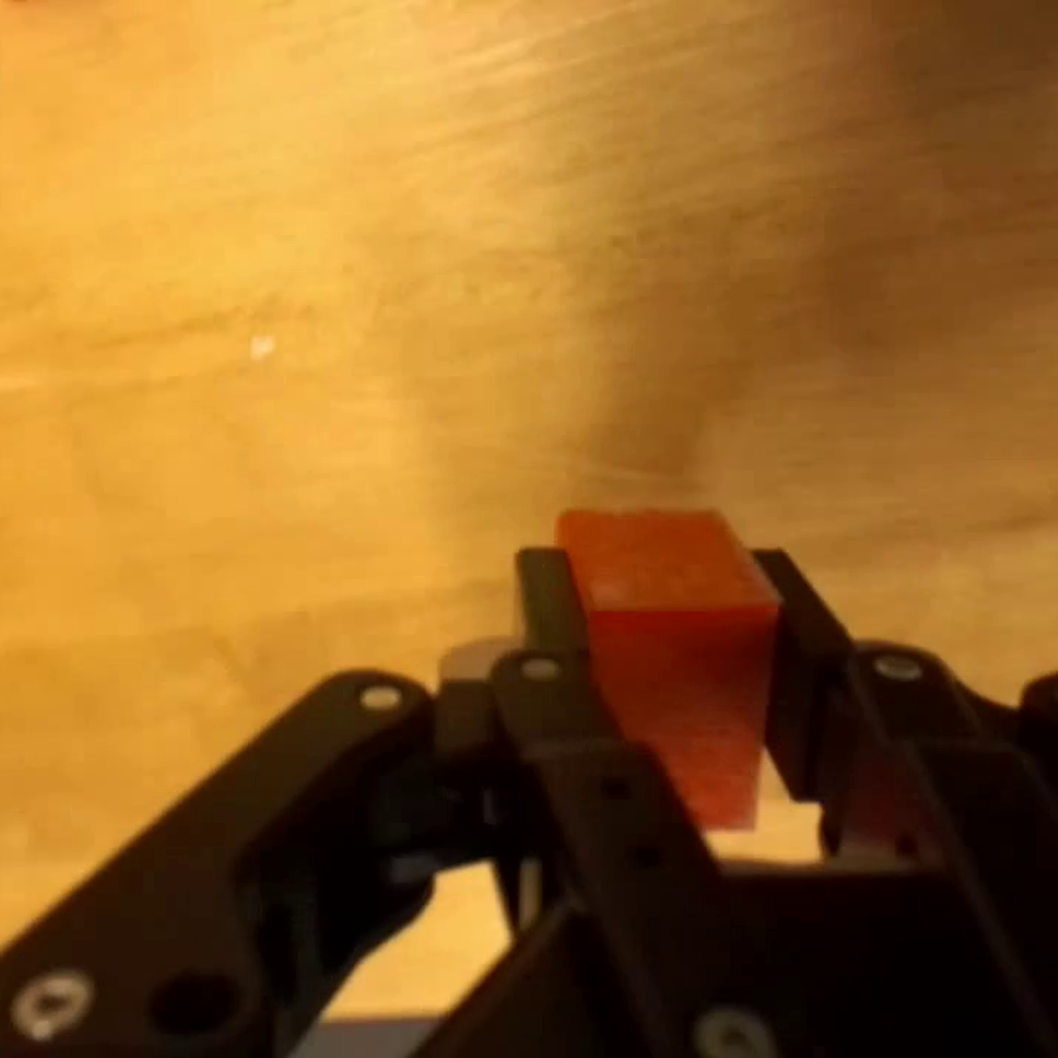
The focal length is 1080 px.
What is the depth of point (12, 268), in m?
0.238
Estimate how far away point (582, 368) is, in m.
0.229
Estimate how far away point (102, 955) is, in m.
0.082
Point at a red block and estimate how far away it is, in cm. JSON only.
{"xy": [685, 679], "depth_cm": 14.7}
